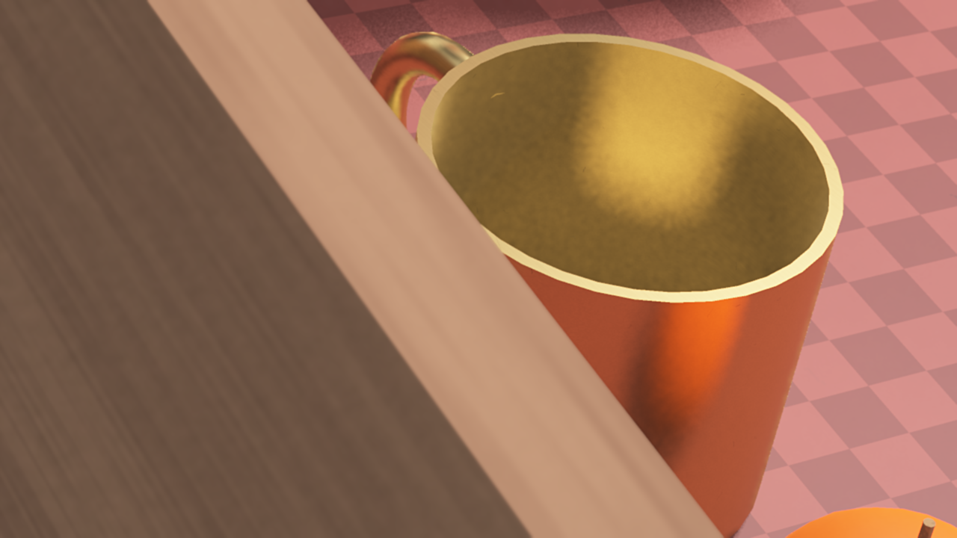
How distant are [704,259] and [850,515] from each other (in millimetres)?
108

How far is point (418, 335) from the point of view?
34.3 cm

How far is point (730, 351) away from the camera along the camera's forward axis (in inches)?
24.41

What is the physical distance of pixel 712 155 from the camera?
68.3 cm

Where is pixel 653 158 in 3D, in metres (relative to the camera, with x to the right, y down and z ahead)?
(0.040, -0.025, 0.690)

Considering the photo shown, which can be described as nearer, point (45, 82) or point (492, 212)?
point (45, 82)

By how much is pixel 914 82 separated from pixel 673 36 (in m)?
0.07

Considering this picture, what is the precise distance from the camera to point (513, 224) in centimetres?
70.1

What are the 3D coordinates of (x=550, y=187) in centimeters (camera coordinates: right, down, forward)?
(1.7, -1.9, 69.7)

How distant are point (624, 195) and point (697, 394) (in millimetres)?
86

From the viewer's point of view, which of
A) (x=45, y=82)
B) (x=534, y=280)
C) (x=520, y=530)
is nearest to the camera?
(x=520, y=530)

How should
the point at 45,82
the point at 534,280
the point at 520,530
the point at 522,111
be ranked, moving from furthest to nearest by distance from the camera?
the point at 522,111, the point at 534,280, the point at 45,82, the point at 520,530

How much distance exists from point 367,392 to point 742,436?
0.995 feet

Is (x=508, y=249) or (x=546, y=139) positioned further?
(x=546, y=139)

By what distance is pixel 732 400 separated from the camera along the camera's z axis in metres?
0.63

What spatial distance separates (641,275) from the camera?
0.71 m

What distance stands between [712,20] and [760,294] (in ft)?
0.75

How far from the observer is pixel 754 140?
2.206 ft

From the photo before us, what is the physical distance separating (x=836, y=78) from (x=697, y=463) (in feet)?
0.68

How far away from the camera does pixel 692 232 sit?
2.286 ft

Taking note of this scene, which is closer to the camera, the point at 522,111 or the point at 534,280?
the point at 534,280

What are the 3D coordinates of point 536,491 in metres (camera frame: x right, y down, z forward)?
(0.006, 0.024, 0.326)

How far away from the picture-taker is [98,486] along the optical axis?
43.7 cm
